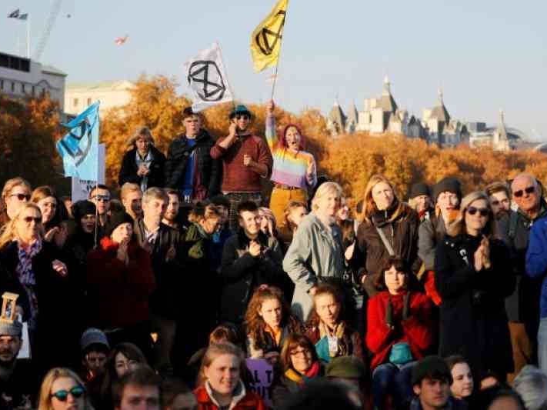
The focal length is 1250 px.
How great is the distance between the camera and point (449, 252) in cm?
993

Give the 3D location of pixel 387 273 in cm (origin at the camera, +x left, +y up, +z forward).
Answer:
(-96, -58, 1055)

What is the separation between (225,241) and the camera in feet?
40.9

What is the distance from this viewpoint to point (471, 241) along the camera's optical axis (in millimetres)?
9915

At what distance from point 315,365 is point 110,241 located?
2471mm

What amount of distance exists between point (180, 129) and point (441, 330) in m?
47.3

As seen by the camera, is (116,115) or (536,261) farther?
(116,115)

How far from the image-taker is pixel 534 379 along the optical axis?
875cm

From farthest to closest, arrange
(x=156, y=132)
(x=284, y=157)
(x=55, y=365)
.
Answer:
(x=156, y=132)
(x=284, y=157)
(x=55, y=365)

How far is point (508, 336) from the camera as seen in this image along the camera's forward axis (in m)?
9.91

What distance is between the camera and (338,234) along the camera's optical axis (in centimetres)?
1150

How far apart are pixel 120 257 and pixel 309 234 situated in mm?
1702

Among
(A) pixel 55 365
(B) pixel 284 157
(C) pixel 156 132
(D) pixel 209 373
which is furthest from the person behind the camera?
(C) pixel 156 132

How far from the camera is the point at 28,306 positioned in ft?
33.3

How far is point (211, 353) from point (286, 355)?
1.30 meters

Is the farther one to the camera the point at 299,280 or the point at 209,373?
the point at 299,280

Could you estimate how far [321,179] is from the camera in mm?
16149

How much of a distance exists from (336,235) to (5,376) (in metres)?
3.57

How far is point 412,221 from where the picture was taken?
1133cm

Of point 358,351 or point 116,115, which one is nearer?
point 358,351

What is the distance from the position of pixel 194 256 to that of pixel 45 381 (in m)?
4.20

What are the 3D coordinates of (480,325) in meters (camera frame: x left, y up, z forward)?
(-1.63, -0.95, 9.84)

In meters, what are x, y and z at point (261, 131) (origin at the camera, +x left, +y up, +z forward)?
(0.72, 4.27, 73.08)
